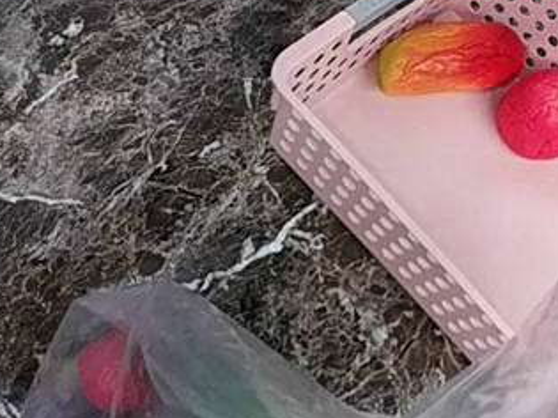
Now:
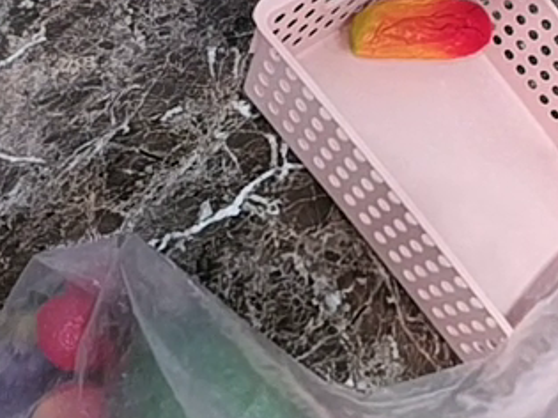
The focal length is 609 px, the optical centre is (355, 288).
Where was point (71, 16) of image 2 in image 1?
[103, 52]
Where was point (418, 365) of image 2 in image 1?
hidden
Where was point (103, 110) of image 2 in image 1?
[140, 148]
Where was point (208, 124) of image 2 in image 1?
[247, 159]
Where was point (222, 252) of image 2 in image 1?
[266, 290]
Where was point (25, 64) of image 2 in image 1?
[58, 103]
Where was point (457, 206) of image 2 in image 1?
[504, 232]
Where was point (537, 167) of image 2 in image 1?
out of view
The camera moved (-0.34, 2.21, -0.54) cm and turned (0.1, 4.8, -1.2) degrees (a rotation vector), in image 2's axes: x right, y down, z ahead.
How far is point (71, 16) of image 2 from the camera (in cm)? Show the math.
Match in image 1: (103, 52)
Lens distortion: too large to triangulate
Estimated depth ≈ 34.6 cm
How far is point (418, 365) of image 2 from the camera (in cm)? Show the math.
Match in image 1: hidden, so can't triangulate
Estimated depth ≈ 39.2 cm
